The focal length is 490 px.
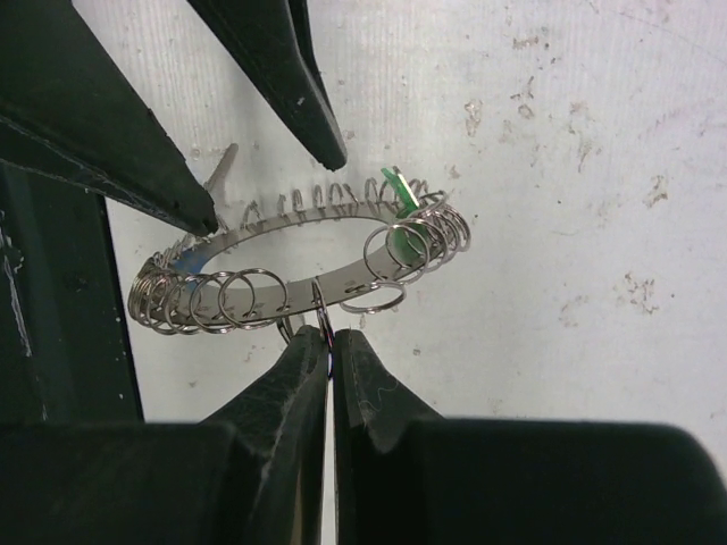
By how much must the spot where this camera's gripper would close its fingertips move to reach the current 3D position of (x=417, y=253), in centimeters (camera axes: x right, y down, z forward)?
(2.8, -2.4, 1.8)

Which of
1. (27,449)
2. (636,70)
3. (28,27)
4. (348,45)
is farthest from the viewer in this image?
(636,70)

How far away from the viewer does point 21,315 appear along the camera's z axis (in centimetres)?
30.9

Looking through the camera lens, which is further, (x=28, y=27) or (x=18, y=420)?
(x=18, y=420)

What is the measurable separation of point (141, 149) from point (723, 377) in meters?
0.429

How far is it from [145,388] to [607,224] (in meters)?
0.331

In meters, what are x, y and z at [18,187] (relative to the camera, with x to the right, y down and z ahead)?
(-0.209, -0.051, 0.286)

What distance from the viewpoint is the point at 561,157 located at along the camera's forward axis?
1.028 feet

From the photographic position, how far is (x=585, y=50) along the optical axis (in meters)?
0.295

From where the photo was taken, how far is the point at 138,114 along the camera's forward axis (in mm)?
115

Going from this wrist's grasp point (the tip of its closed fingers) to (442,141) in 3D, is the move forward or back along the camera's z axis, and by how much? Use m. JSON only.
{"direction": "forward", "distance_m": 0.154}

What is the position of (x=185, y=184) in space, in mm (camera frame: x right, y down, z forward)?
(-47, -23, 127)

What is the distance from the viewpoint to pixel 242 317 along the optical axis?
16.0cm

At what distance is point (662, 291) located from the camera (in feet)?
1.147

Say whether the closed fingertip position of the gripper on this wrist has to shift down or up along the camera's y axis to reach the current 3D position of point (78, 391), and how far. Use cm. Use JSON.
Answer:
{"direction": "down", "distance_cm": 6.4}

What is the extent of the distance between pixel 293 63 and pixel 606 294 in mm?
310

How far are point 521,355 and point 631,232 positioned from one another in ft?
0.360

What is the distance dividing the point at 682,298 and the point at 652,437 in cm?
37.7

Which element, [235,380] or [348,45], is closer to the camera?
[348,45]

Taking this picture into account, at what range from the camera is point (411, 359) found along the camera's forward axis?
0.347 metres

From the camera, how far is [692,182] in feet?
1.073

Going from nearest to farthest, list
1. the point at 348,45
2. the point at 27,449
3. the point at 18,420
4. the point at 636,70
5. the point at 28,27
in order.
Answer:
the point at 27,449 → the point at 28,27 → the point at 348,45 → the point at 636,70 → the point at 18,420

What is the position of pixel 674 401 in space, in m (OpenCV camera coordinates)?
(0.233, 0.097, 0.379)

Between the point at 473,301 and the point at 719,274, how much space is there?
0.173 metres

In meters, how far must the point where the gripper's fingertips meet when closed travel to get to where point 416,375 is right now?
0.215

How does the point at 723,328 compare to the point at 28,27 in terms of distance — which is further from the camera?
the point at 723,328

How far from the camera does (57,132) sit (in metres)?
0.090
